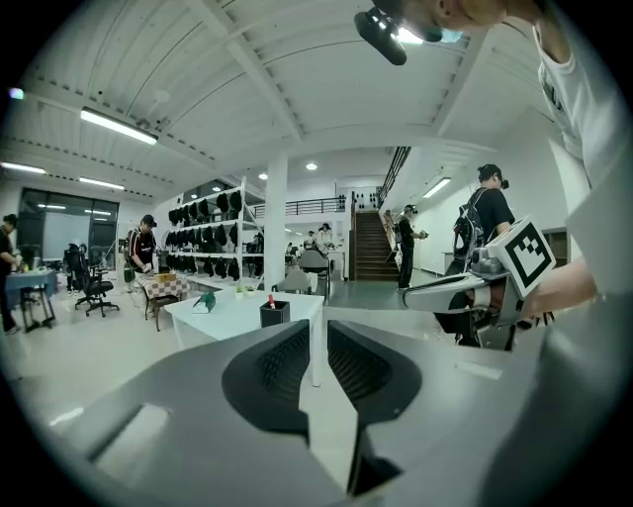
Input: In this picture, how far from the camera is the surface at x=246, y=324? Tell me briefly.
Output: Approximately 1.9 ft.
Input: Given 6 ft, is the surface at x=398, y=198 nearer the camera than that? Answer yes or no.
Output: no
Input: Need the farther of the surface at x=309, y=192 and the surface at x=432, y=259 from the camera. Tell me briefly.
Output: Looks like the surface at x=309, y=192.
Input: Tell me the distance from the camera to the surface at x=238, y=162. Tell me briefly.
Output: The camera is 7.4 ft from the surface at x=238, y=162.
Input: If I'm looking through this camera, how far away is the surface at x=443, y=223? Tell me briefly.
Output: It's roughly 10.9 ft from the lens.
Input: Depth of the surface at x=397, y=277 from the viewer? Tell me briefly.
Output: Its depth is about 11.6 ft.
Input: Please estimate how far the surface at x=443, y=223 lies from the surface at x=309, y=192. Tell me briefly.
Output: Best guess: 15.8 ft.
